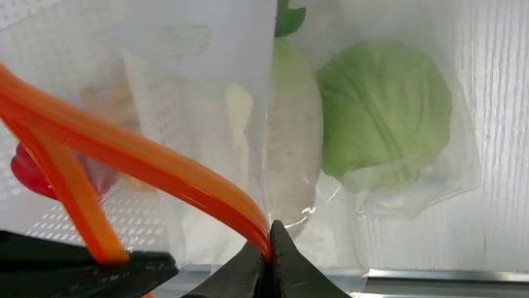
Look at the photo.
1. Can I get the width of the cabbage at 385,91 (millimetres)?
101 mm
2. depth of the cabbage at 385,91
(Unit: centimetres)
30.5 cm
